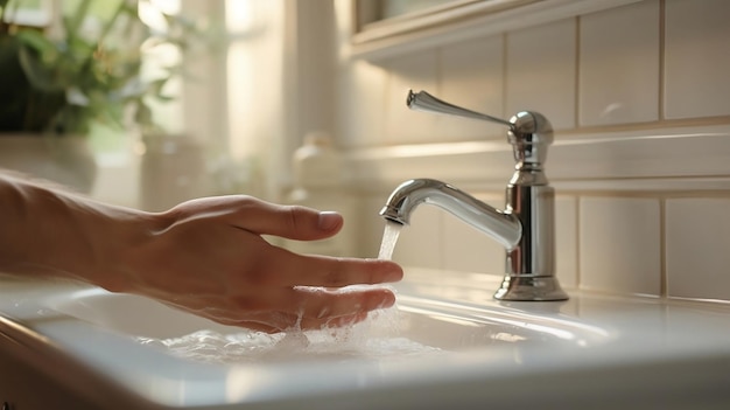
Ranking point column 408, row 40 and the faucet handle at column 519, row 126 by depth, the farther comes out as point column 408, row 40.
Of the two, point column 137, row 36 and point column 620, row 54, the one nearest the camera is point column 620, row 54.
The z-distance from the camera to the chrome faucet at column 516, row 215 is one thousand eighty-six millimetres.
